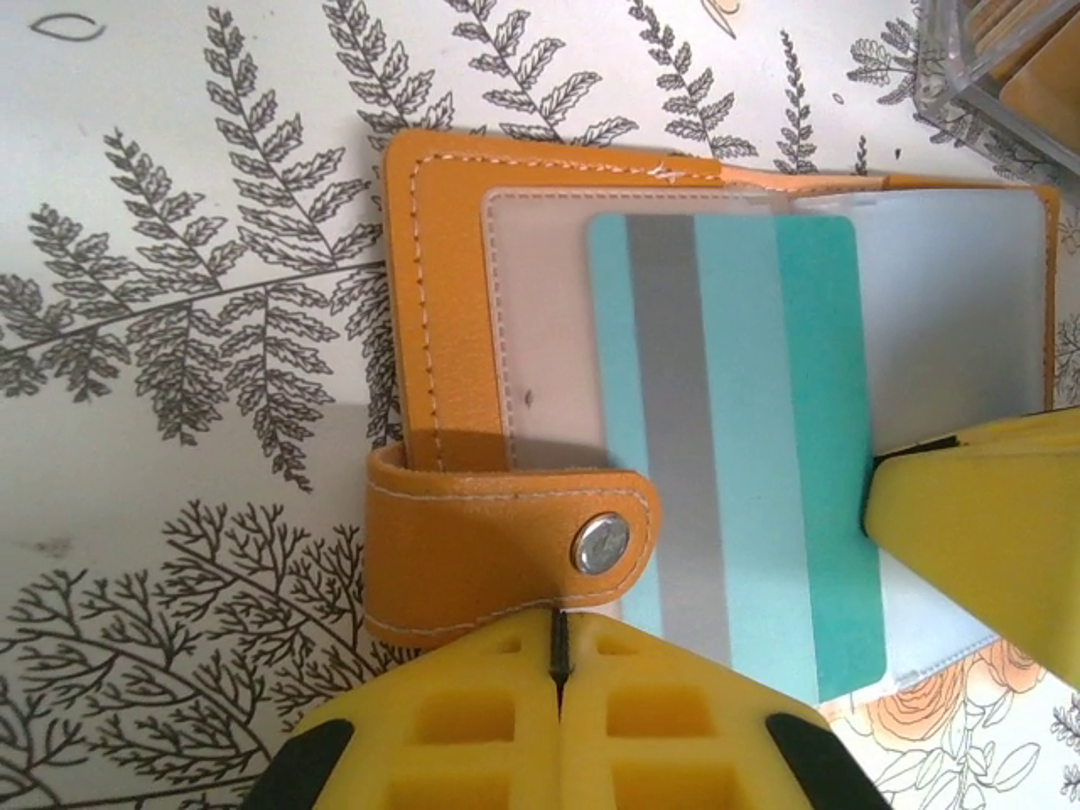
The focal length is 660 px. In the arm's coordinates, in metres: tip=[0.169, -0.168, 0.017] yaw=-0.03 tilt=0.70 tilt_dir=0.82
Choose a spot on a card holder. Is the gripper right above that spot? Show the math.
Card holder: at (436, 338)
Where the gripper would land: (534, 634)
Gap right in the image: about -0.018 m
Gap up in the image: about 0.042 m
Image right, in the arm's axes = (cos(yaw), sin(yaw)) = (cos(-0.03), sin(-0.03)) = (1.000, -0.030)
Image up, in the arm's axes = (-sin(yaw), cos(yaw)) = (0.030, 1.000)
Move = gap right * image right + gap up * image up = -0.018 * (1.000, -0.030) + 0.042 * (0.030, 1.000) = (-0.017, 0.043) m
Goal = tip + move = (0.169, -0.168) + (-0.017, 0.043) = (0.152, -0.125) m
Distance to move = sqrt((-0.017)^2 + 0.043^2) = 0.046 m
Lined up (within 0.02 m)? 0.046 >= 0.02, so no
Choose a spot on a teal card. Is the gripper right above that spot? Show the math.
Teal card: at (743, 458)
Where the gripper would land: (534, 634)
Gap right in the image: about 0.032 m
Gap up in the image: about 0.026 m
Image right, in the arm's axes = (cos(yaw), sin(yaw)) = (cos(-0.03), sin(-0.03)) = (1.000, -0.030)
Image up, in the arm's axes = (-sin(yaw), cos(yaw)) = (0.030, 1.000)
Move = gap right * image right + gap up * image up = 0.032 * (1.000, -0.030) + 0.026 * (0.030, 1.000) = (0.033, 0.025) m
Goal = tip + move = (0.169, -0.168) + (0.033, 0.025) = (0.202, -0.143) m
Distance to move = sqrt(0.033^2 + 0.025^2) = 0.041 m
Lined up (within 0.02 m)? 0.041 >= 0.02, so no
